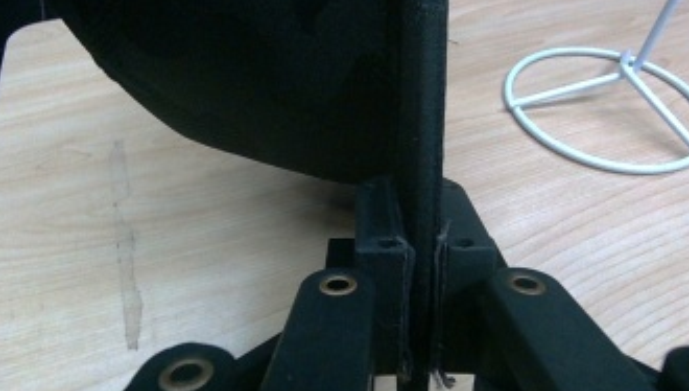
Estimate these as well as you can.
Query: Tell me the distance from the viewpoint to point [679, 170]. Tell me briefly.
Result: Estimated at 0.266 meters.
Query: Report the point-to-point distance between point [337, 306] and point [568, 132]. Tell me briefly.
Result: Best guess: 0.273 meters.
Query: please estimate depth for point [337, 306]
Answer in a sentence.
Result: The depth is 0.069 meters.
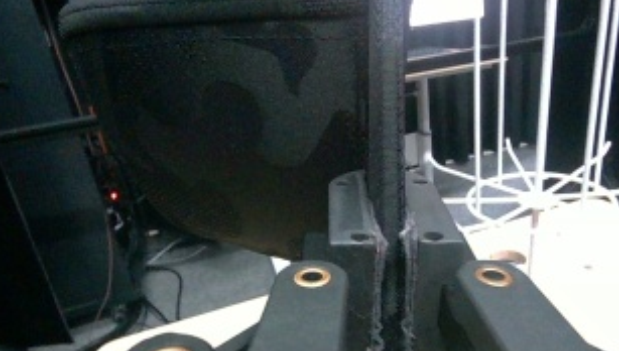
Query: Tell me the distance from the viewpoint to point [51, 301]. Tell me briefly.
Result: Estimated at 1.231 meters.
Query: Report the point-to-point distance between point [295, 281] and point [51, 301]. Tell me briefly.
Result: Best guess: 1.396 meters.
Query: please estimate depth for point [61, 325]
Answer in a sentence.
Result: The depth is 1.261 meters.
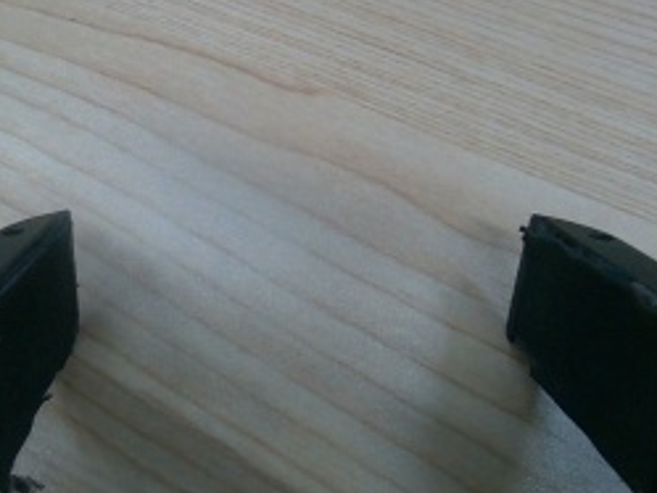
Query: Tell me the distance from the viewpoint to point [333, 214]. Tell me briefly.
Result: Estimated at 0.123 meters.
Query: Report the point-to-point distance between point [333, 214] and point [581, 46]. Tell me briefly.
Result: Best guess: 0.076 meters.
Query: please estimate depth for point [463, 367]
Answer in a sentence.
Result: The depth is 0.113 meters.
